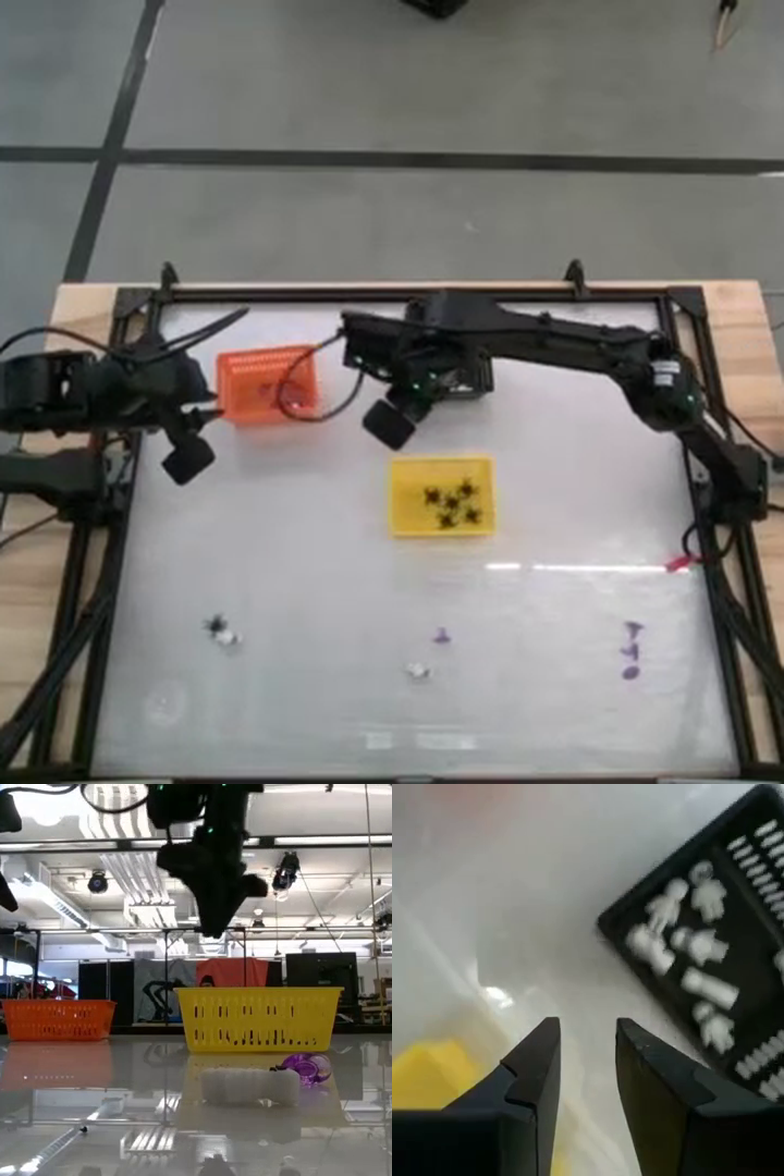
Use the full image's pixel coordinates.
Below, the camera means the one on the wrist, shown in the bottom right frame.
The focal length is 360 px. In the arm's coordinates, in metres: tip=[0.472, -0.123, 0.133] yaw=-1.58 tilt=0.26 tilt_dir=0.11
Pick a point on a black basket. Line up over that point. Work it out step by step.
Black basket: pixel (737, 947)
Going straight down, the gripper lands at: (583, 986)
Error right in the image ≈ 0.103 m
Error up in the image ≈ 0.026 m
Image right, in the arm's axes = (cos(yaw), sin(yaw)) = (cos(-1.58), sin(-1.58)) = (-0.009, -1.000)
Image up, in the arm's axes = (-sin(yaw), cos(yaw)) = (1.000, -0.009)
Move = error right × image right + error up × image up = 0.103 × (-0.009, -1.000) + 0.026 × (1.000, -0.009) = (0.025, -0.103) m
Goal = tip + move = (0.472, -0.123) + (0.025, -0.103) = (0.497, -0.226) m
Distance to move = √(0.025² + (-0.103)²) = 0.106 m
Lined up to begin with (within 0.02 m)? 0.106 ≥ 0.02, so no
